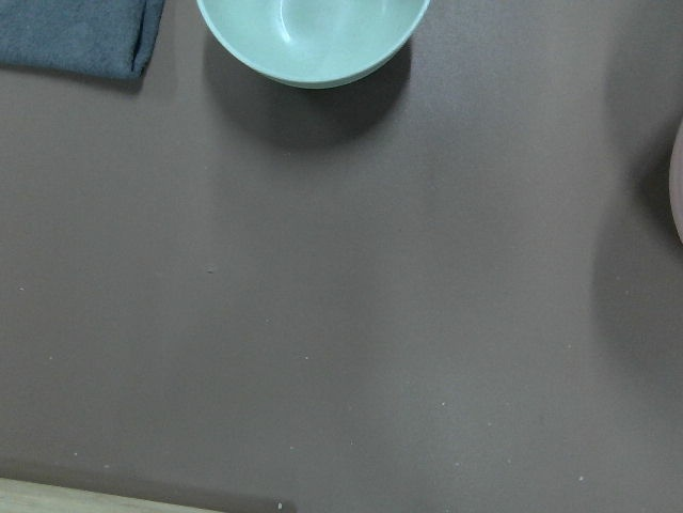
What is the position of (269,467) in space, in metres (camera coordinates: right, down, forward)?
(-0.048, 0.139, 0.322)

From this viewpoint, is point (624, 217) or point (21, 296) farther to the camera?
point (21, 296)

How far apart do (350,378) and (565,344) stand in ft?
0.45

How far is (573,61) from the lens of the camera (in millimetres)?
315

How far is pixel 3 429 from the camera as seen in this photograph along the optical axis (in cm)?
33.2

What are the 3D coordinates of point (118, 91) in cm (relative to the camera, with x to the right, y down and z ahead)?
(-15.1, -11.0, 33.2)

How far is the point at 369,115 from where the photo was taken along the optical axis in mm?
322

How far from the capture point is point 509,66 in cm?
31.8

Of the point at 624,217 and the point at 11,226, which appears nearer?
the point at 624,217

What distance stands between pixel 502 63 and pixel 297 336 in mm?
220

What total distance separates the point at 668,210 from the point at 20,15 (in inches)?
17.31

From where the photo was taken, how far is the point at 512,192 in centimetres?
31.6

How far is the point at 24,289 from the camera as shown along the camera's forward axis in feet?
1.09

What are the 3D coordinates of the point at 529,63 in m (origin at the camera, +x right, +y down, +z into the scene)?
(0.120, -0.123, 0.317)

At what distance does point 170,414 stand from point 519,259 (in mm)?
249

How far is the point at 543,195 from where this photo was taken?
1.034 ft

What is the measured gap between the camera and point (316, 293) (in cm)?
32.2

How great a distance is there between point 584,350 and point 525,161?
12.5cm

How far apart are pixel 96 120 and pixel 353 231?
0.19 meters

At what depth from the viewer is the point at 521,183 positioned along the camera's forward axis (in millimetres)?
316
